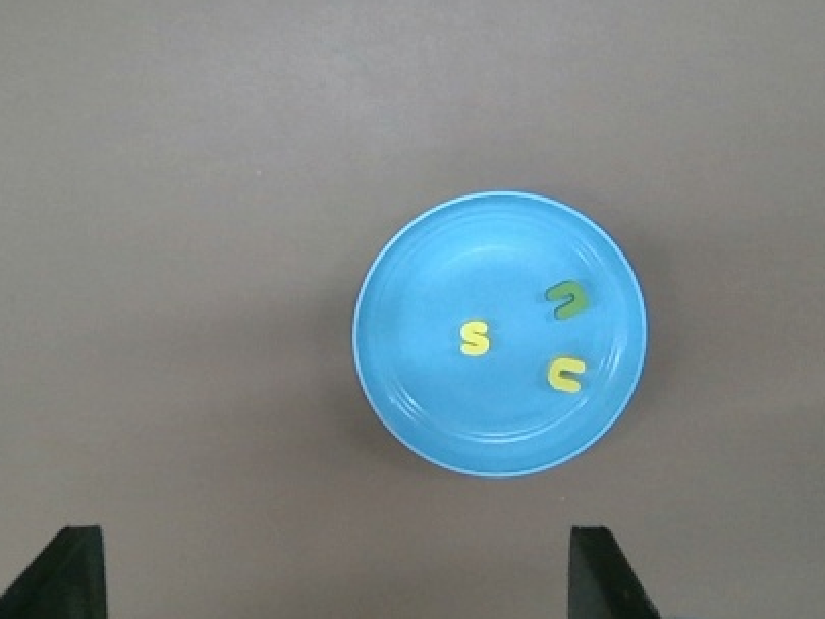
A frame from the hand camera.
Give me the fingertip distance to the blue plate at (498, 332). (in cm) Digits only.

39.3

